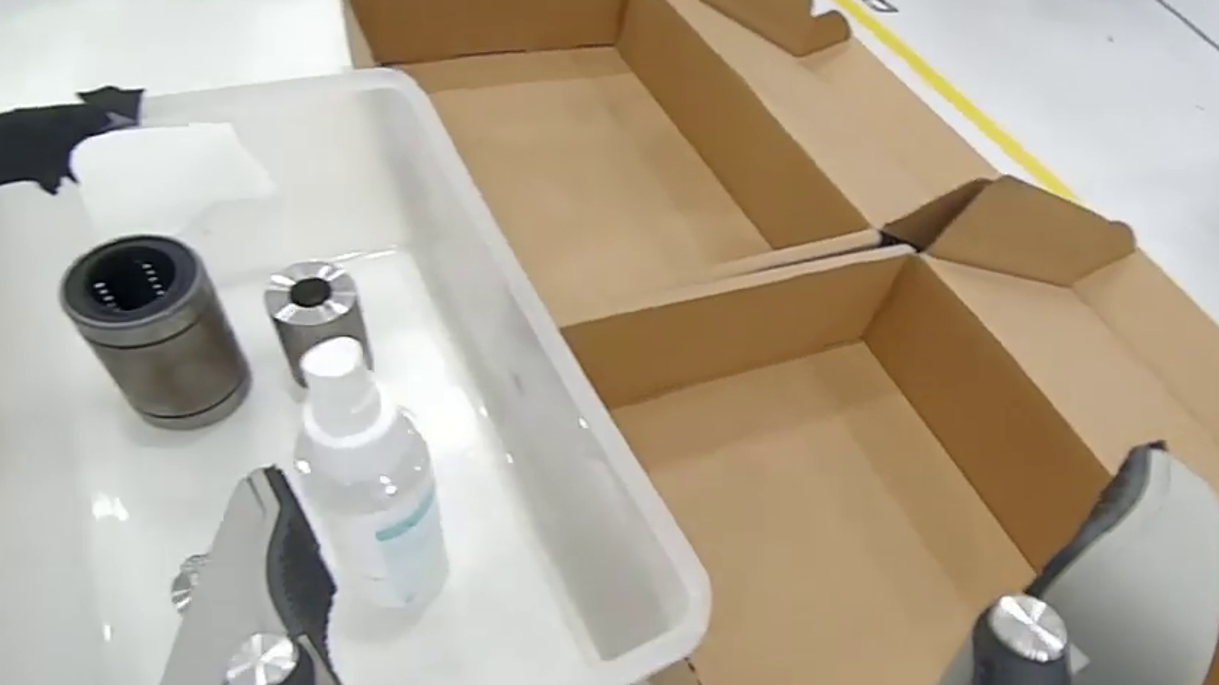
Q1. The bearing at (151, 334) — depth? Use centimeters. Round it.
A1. 26

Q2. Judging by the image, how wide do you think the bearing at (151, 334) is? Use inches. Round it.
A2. 2

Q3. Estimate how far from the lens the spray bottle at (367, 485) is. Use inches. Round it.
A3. 8

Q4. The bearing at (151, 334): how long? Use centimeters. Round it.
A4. 8

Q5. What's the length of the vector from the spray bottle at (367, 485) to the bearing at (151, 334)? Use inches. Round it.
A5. 5

